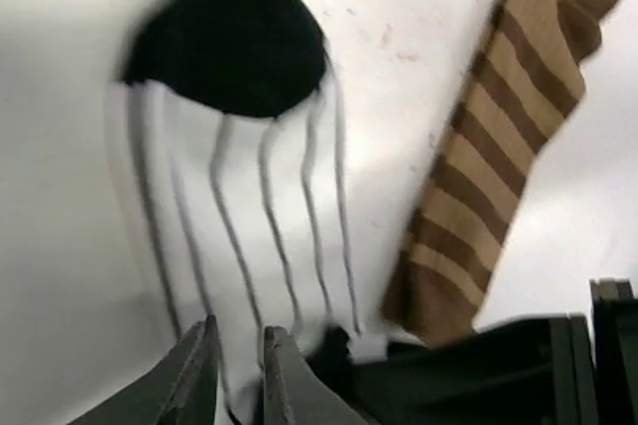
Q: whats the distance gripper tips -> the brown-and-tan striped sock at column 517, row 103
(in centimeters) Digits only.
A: 20.6
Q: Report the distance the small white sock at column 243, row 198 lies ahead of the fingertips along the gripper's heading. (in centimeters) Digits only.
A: 5.9
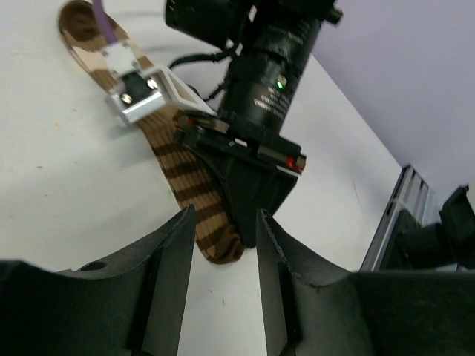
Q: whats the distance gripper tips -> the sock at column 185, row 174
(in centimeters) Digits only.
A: 14.1
